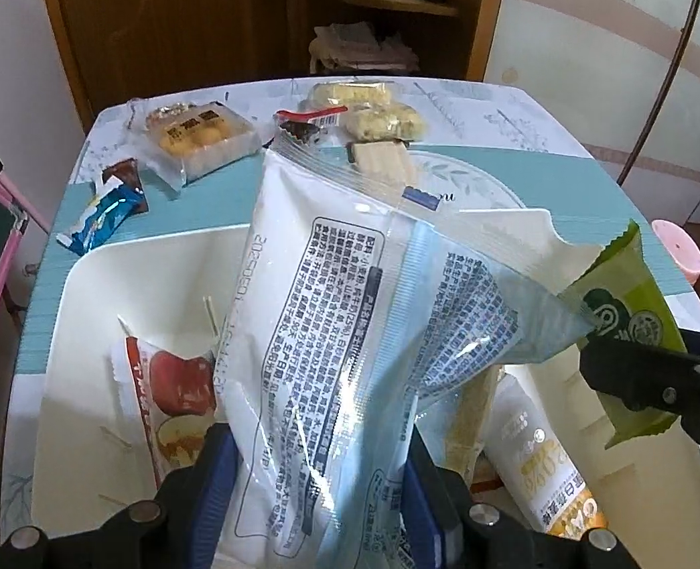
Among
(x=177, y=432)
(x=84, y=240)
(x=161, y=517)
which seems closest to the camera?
(x=161, y=517)

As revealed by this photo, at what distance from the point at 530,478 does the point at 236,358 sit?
17.5cm

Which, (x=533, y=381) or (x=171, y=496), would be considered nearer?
(x=171, y=496)

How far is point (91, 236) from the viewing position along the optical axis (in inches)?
11.81

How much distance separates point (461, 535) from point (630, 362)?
3.17 inches

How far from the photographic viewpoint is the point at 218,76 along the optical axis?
4.584 feet

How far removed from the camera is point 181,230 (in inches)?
12.90

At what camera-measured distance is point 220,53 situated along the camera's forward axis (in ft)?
4.35

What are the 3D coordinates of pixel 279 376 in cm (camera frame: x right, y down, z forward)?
(-1.9, 2.6, 11.1)

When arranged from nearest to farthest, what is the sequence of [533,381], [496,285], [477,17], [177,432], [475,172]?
1. [496,285]
2. [177,432]
3. [533,381]
4. [475,172]
5. [477,17]

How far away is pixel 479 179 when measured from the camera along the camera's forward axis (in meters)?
0.41

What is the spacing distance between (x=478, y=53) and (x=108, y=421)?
1.05m

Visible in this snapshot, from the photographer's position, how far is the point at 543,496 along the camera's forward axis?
0.607ft

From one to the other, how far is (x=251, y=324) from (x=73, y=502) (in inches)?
5.06

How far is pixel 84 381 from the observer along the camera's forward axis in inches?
6.82

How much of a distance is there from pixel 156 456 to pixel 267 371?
0.12 m

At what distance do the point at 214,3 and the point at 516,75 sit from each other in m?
1.02

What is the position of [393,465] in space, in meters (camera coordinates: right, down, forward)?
(0.012, 0.047, 0.101)

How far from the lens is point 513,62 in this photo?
0.92 m

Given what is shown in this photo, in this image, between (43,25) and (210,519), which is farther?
(43,25)

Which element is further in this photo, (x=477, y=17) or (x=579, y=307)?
(x=477, y=17)

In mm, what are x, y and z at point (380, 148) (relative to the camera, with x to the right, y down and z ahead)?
(32, -138, 403)

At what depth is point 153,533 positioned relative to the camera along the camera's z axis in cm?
6.1
